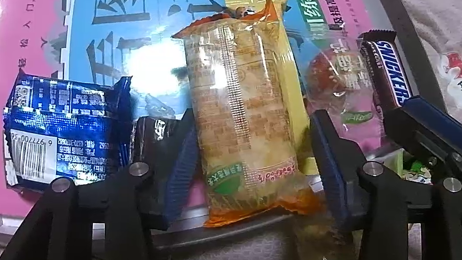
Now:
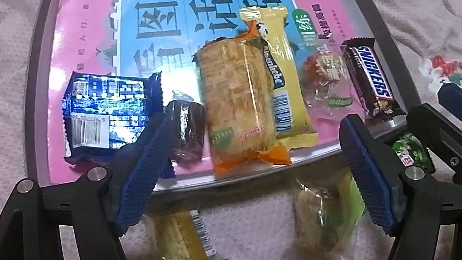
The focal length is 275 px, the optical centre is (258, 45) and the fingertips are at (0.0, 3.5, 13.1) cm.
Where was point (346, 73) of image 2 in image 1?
[366, 79]
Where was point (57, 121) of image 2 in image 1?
out of view
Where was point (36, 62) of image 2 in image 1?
out of view
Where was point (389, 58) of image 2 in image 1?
[411, 58]
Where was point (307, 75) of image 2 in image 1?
[317, 80]
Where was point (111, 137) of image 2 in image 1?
[58, 168]
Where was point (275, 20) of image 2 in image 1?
[277, 3]
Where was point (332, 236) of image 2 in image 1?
out of view
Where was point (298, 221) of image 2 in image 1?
out of view
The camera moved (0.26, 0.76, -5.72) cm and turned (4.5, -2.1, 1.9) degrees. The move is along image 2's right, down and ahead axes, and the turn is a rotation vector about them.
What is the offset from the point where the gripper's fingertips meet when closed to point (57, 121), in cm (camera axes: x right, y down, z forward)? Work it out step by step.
Same point in image 1: out of view, so can't triangulate
Depth by eye ≈ 14.8 cm
Right of the camera ≈ -14.0 cm
Down from the camera ≈ 5.3 cm
Offset = (right, down, depth) - fingertips = (-14.0, 5.3, 14.8) - (0.0, 3.5, 13.1) = (-14.0, 1.8, 1.7) cm
Would closing now pinch that exact spot? no
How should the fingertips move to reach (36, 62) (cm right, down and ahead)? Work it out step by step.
Same point in image 1: out of view, so can't triangulate
Depth by eye ≈ 14.6 cm
Right of the camera ≈ -15.6 cm
Down from the camera ≈ 1.2 cm
Offset = (right, down, depth) - fingertips = (-15.6, 1.2, 14.6) - (0.0, 3.5, 13.1) = (-15.6, -2.3, 1.5) cm
Would closing now pinch that exact spot? no
